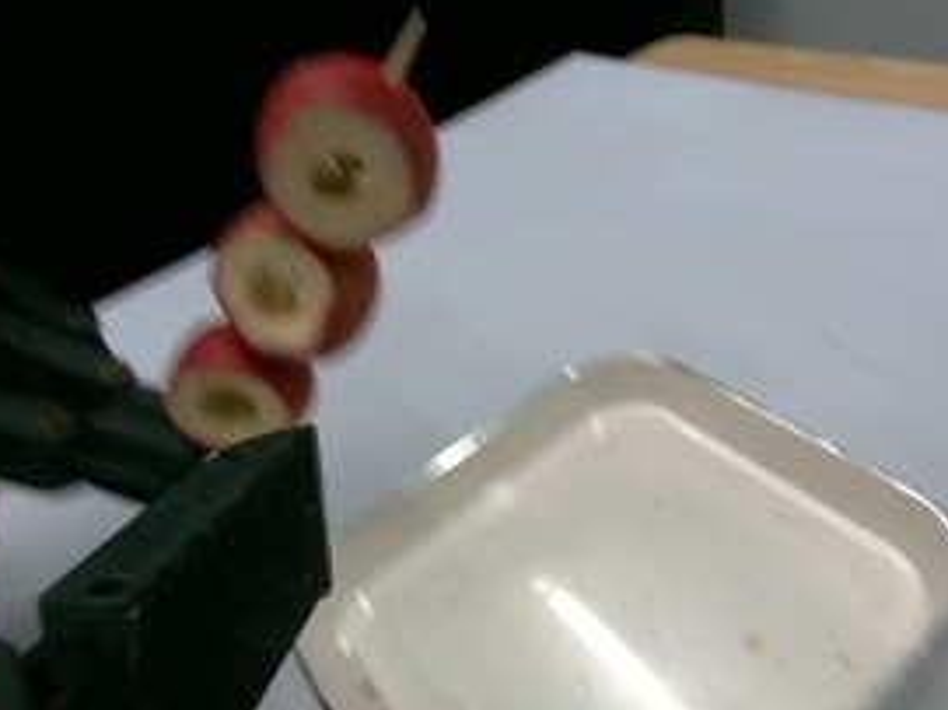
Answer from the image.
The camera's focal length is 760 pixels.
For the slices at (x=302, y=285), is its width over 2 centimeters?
yes

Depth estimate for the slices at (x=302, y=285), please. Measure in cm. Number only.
14.6

